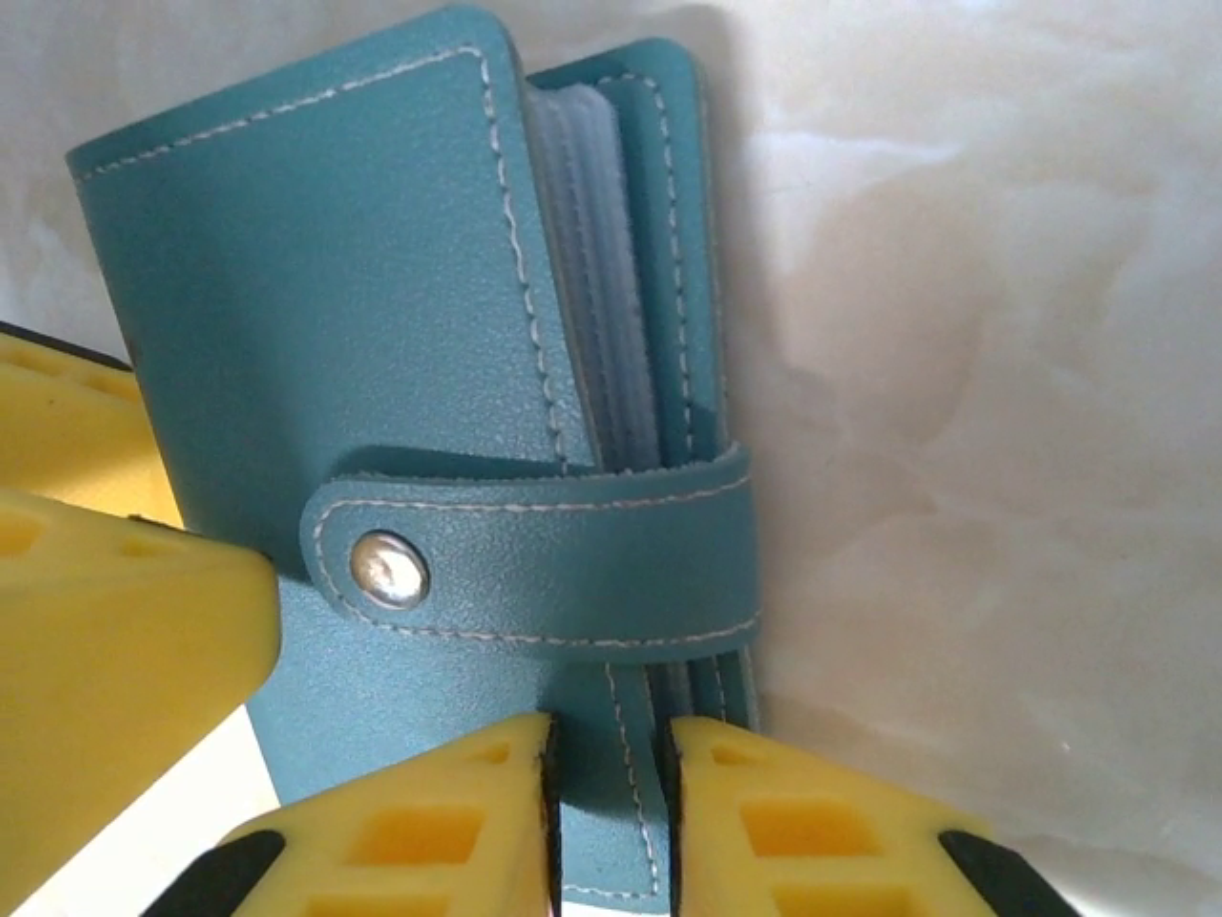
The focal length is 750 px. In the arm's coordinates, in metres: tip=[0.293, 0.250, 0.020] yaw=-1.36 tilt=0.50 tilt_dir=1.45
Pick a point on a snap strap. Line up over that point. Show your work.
Snap strap: at (608, 568)
Going straight down, the gripper lands at: (616, 750)
Offset right in the image ≈ 0.003 m
Offset up in the image ≈ 0.029 m
Image right, in the arm's axes = (cos(yaw), sin(yaw)) = (cos(-1.36), sin(-1.36)) = (0.209, -0.978)
Image up, in the arm's axes = (-sin(yaw), cos(yaw)) = (0.978, 0.209)
Move = offset right * image right + offset up * image up = 0.003 * (0.209, -0.978) + 0.029 * (0.978, 0.209) = (0.029, 0.003) m
Goal = tip + move = (0.293, 0.250) + (0.029, 0.003) = (0.322, 0.253) m
Length of the move = sqrt(0.029^2 + 0.003^2) = 0.029 m
Lined up already (within 0.02 m)? 0.029 >= 0.02, so no
